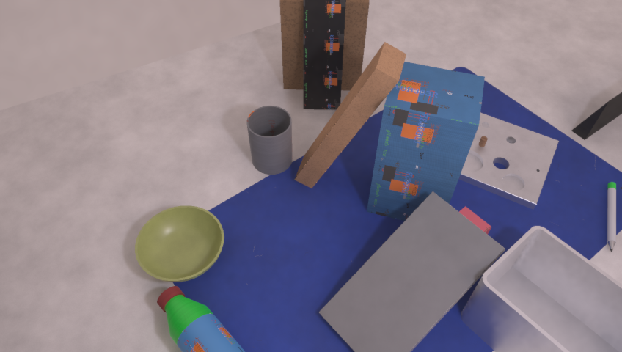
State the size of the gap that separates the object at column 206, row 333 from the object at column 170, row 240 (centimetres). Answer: 0.7
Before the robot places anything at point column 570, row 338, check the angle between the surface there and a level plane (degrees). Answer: 0
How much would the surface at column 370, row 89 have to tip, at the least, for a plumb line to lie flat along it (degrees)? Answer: 0
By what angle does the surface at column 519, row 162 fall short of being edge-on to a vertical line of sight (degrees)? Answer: 90
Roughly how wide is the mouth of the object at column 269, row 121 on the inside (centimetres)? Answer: 5.9
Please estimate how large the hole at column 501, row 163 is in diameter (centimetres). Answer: 2.4
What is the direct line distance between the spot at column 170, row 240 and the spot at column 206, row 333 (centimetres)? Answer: 17.1
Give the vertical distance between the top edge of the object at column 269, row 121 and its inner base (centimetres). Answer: 7.9
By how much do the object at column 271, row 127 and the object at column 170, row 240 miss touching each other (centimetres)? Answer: 11.3
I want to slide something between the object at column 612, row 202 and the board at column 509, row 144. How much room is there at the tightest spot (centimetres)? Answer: 8.4
